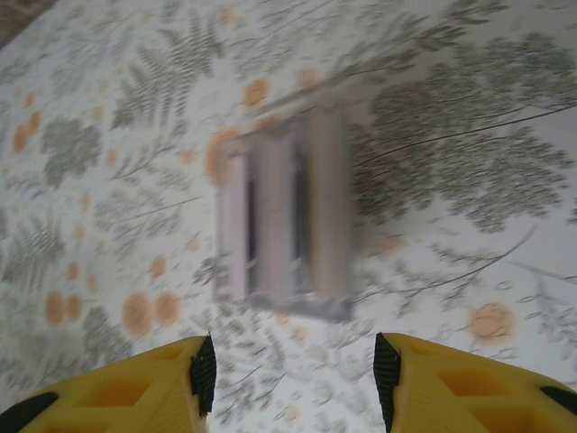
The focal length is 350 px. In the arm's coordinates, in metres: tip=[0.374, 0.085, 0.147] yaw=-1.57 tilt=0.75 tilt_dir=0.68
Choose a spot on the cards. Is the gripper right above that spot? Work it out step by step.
Cards: at (284, 226)
Where the gripper would land: (408, 298)
Offset right in the image ≈ -0.042 m
Offset up in the image ≈ 0.040 m
Image right, in the arm's axes = (cos(yaw), sin(yaw)) = (cos(-1.57), sin(-1.57)) = (0.001, -1.000)
Image up, in the arm's axes = (-sin(yaw), cos(yaw)) = (1.000, 0.001)
Move = offset right · image right + offset up · image up = -0.042 · (0.001, -1.000) + 0.040 · (1.000, 0.001) = (0.040, 0.042) m
New position = tip + move = (0.374, 0.085) + (0.040, 0.042) = (0.414, 0.127) m
Distance to move = √(0.040² + 0.042²) = 0.058 m
Lined up (within 0.02 m)? 0.058 ≥ 0.02, so no
